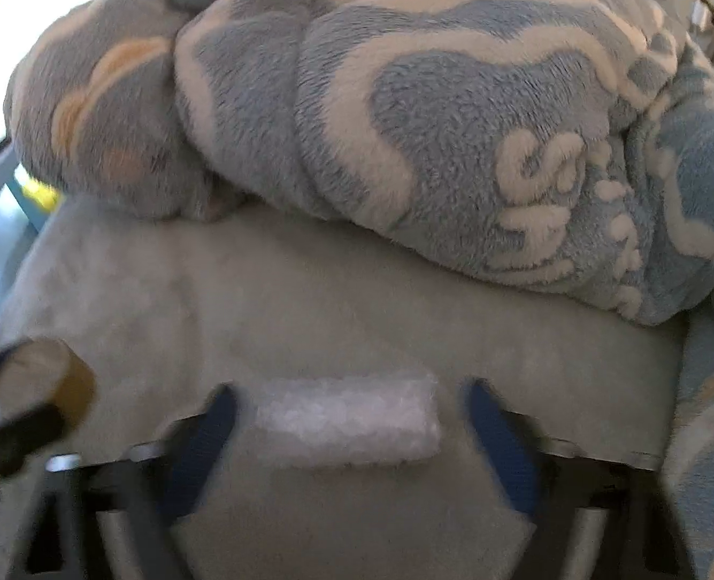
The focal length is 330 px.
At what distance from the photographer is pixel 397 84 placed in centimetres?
10.4

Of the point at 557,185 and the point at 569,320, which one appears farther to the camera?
the point at 569,320

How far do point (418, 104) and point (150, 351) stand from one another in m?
0.158

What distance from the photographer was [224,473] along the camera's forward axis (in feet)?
0.350

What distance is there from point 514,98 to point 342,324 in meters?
0.122

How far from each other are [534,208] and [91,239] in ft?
0.849

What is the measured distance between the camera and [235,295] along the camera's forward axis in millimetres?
155

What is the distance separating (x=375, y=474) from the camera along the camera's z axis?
0.366 ft

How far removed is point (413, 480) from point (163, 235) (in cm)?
18.7

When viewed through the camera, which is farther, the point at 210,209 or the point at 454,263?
the point at 210,209

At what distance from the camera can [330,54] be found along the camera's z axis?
108 mm

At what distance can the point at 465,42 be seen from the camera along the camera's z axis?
10.0 centimetres

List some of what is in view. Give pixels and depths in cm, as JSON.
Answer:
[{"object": "bubble-wrap roll", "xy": [347, 422], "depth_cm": 10.4}, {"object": "fleece blanket", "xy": [379, 93], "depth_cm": 10.5}]

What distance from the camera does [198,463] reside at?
2.82 inches

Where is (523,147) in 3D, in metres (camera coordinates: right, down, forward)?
(0.064, -0.055, 0.106)

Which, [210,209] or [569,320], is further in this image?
[210,209]

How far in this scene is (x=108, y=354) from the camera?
128mm

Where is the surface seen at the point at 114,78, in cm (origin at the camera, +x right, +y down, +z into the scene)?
(-11.3, -10.0, 9.7)
